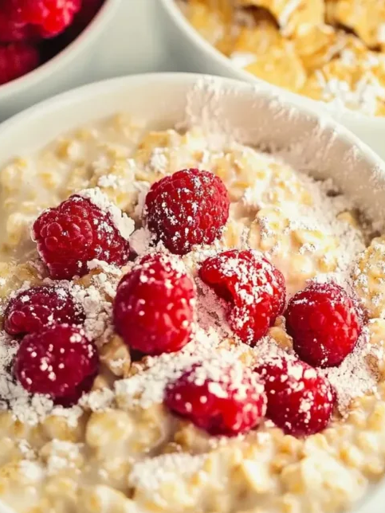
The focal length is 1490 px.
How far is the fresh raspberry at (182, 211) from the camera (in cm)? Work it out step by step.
Edge pixels: (185, 169), (185, 254)
Real size ≈ 2.1 cm
Size in the image = 254 - 169 = 85 px
Depth = focal length * real size / size in the image = 1490 * 2.1 / 85 = 36.8 cm
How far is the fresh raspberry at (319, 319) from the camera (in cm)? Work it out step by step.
Edge pixels: (324, 282), (324, 367)
Real size ≈ 2.1 cm
Size in the image = 367 - 282 = 85 px
Depth = focal length * real size / size in the image = 1490 * 2.1 / 85 = 36.8 cm
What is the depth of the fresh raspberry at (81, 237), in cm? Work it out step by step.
Edge pixels: (41, 259), (114, 222)
Real size ≈ 2.0 cm
Size in the image = sqrt((114 - 41)^2 + (259 - 222)^2) = 82 px
Depth = focal length * real size / size in the image = 1490 * 2.0 / 82 = 36.3 cm
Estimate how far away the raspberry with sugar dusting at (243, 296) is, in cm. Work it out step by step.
Edge pixels: (207, 258), (258, 341)
Real size ≈ 2.3 cm
Size in the image = sqrt((258 - 207)^2 + (341 - 258)^2) = 97 px
Depth = focal length * real size / size in the image = 1490 * 2.3 / 97 = 35.3 cm
